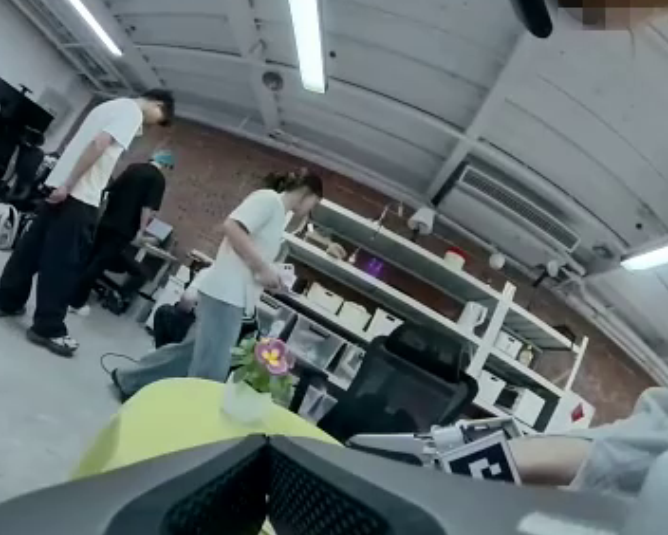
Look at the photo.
### does the camera sit more than 13 feet from the spot at pixel column 369, row 93
(Y/N)
N.

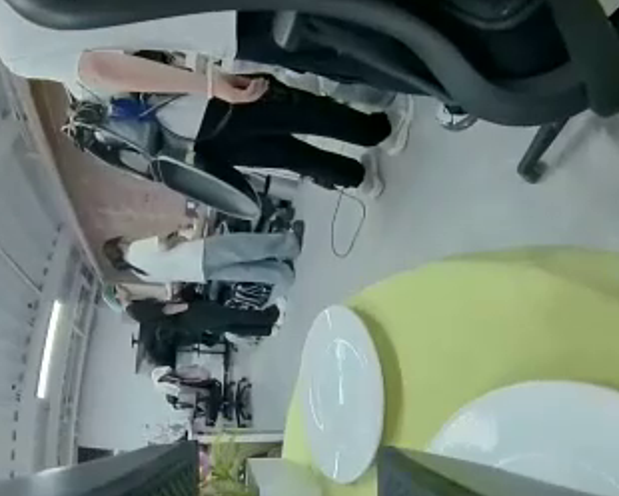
### does the camera sit more than 1 foot from the spot at pixel column 372, row 409
(Y/N)
N.

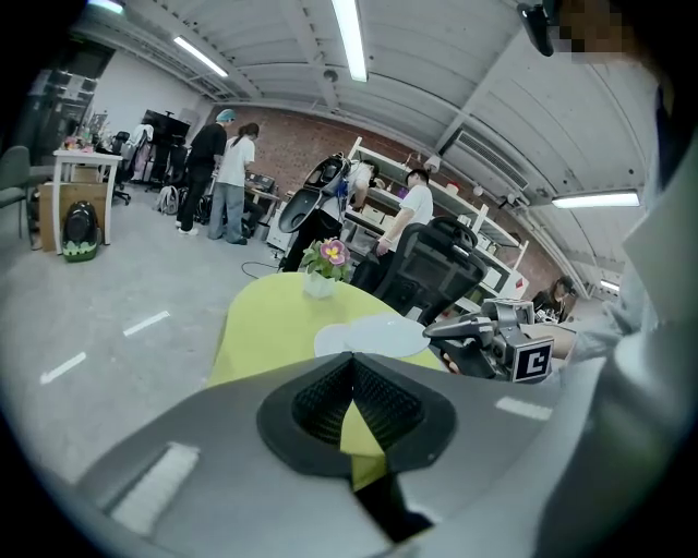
### does the camera sit more than 5 feet from the spot at pixel column 295, row 187
(Y/N)
Y.

